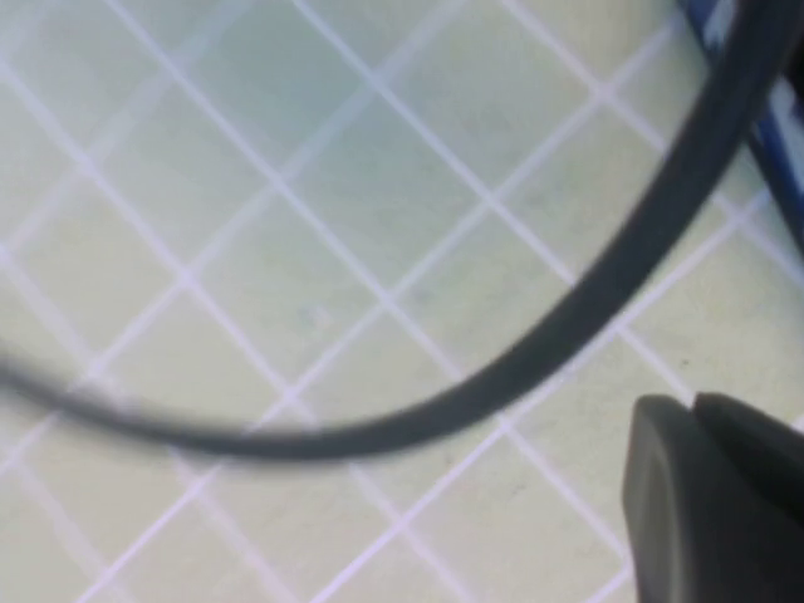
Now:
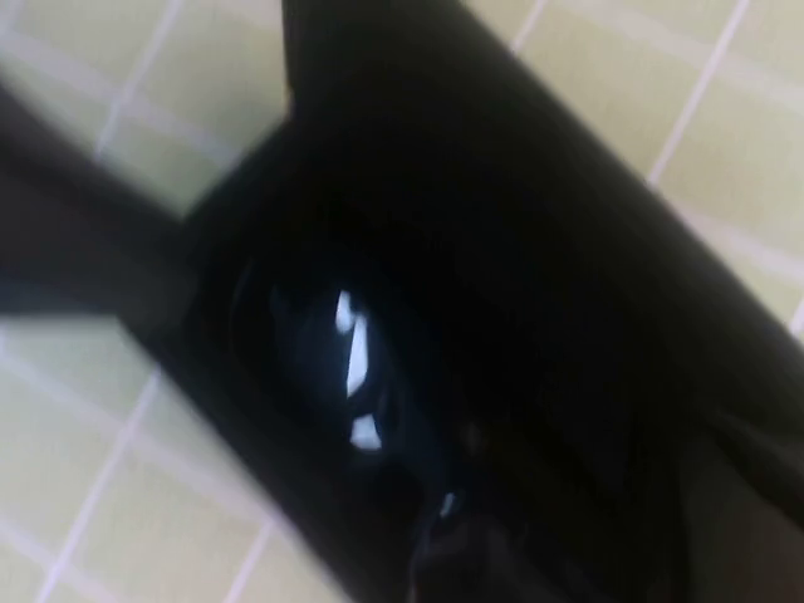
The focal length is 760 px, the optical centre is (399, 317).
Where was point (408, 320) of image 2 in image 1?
out of view
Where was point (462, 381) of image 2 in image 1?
out of view
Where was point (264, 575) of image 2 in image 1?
[718, 250]
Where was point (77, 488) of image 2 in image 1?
[533, 107]
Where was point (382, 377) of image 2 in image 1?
out of view
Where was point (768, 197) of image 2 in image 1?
out of view
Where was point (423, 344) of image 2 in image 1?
out of view
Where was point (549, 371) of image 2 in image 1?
out of view
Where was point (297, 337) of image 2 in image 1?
out of view
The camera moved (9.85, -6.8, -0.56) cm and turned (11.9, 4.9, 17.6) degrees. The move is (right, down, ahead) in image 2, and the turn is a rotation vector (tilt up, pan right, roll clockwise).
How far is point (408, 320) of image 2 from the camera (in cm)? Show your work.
Same point in image 1: out of view, so can't triangulate
Depth by eye: about 21.1 cm
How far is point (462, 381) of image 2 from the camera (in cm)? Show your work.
Same point in image 1: out of view, so can't triangulate
Depth by eye: about 20.7 cm
